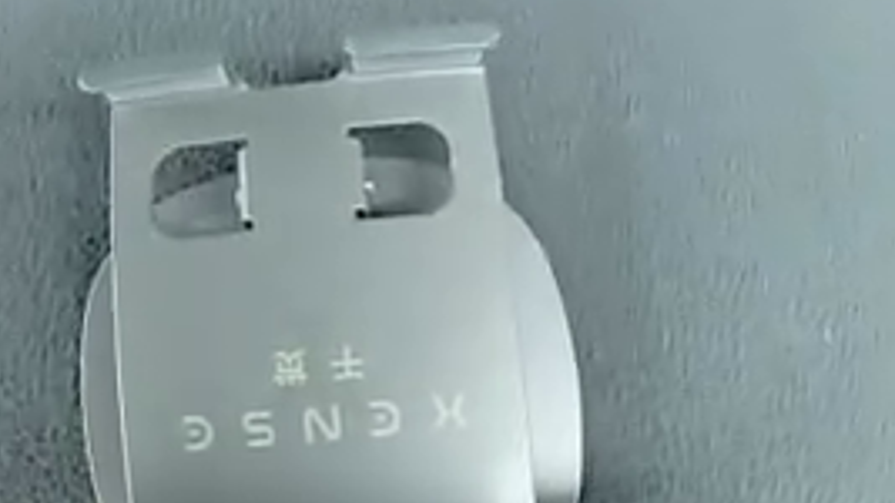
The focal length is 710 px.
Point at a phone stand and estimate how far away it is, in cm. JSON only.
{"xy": [326, 380], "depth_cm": 9.8}
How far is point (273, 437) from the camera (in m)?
0.10
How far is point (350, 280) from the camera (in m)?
0.10
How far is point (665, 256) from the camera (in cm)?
11.8
